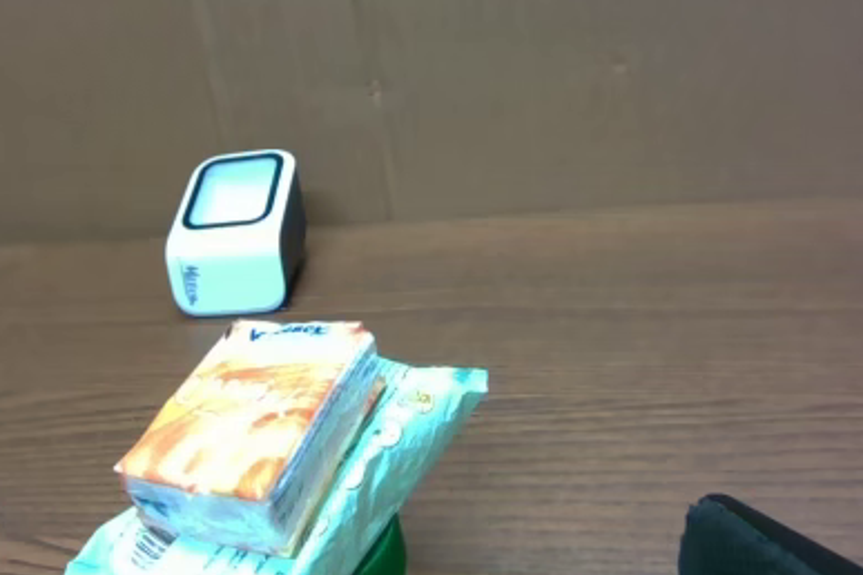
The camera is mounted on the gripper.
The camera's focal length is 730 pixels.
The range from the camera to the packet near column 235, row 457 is 19 centimetres.
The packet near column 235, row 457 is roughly 5 centimetres across.
